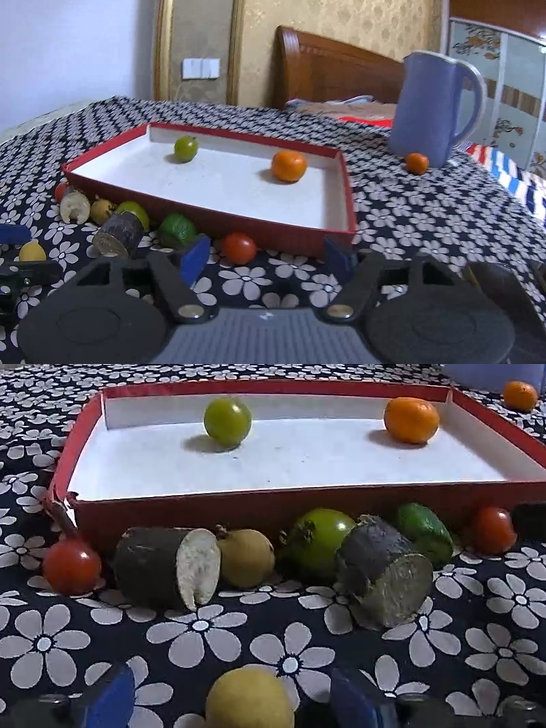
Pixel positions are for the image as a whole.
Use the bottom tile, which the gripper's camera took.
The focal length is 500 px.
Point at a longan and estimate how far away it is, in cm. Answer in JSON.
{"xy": [248, 713], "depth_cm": 13.9}
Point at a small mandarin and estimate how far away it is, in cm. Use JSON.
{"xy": [519, 394], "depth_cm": 49.4}
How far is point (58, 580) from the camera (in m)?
0.214
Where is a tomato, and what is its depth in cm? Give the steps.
Pixel: (229, 421)
Opposite edges: (205, 407), (247, 434)
Size in pixels = √((247 - 205)² + (434 - 407)²) = 50 px
True size ≈ 3.6 cm
Distance = focal length × true size / size in pixels = 500 × 3.6 / 50 = 36.0 cm
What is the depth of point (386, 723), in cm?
9.5
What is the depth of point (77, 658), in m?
0.178
